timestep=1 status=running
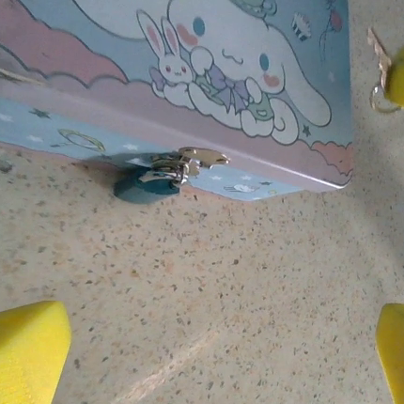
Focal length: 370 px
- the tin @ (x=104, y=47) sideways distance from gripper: 4 cm to the left
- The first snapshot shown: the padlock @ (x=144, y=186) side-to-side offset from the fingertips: 4 cm to the left
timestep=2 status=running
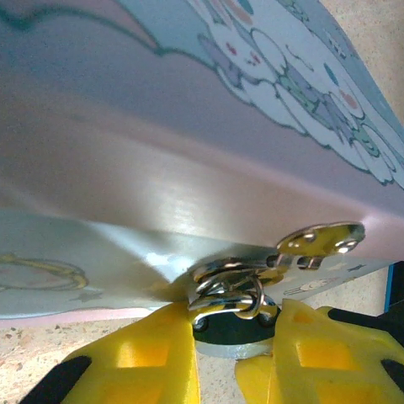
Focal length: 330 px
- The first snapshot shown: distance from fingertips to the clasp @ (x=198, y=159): 7 cm
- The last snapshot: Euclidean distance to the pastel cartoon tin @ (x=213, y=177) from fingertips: 6 cm
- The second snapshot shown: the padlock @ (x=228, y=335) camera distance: 7 cm
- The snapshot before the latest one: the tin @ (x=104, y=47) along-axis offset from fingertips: 5 cm
